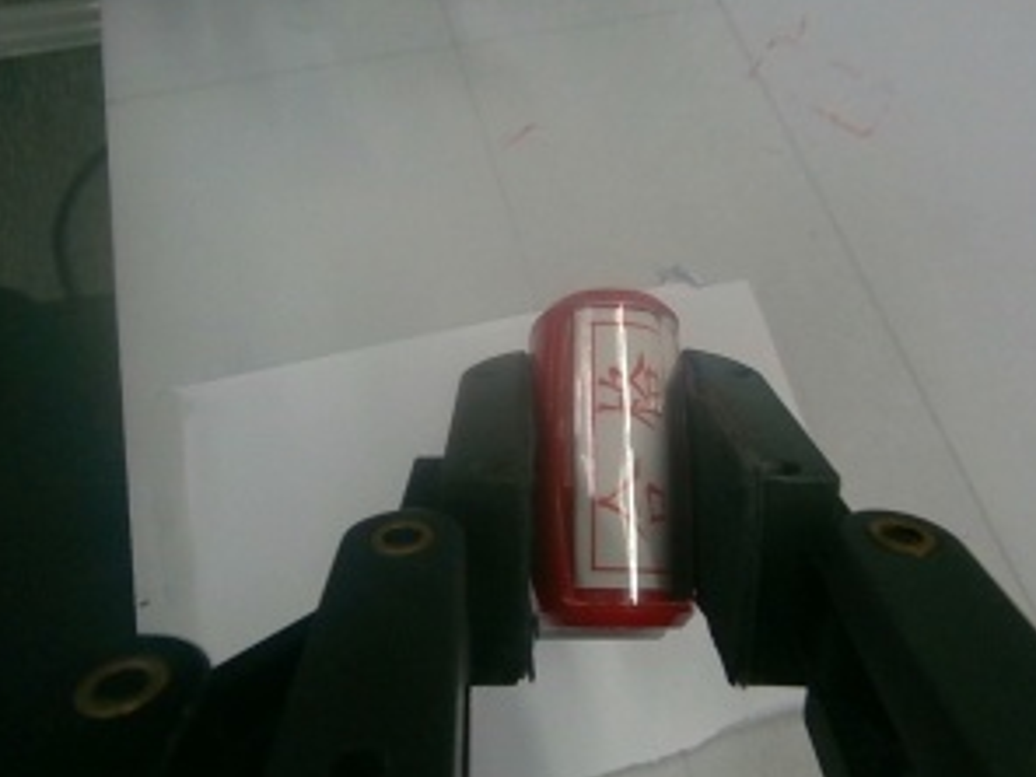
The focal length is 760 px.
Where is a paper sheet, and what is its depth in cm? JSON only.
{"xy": [309, 432], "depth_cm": 18.2}
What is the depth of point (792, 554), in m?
0.07
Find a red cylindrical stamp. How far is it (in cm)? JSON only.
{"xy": [603, 341], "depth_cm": 9.3}
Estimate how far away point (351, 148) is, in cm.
22.2
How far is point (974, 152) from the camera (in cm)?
23.5
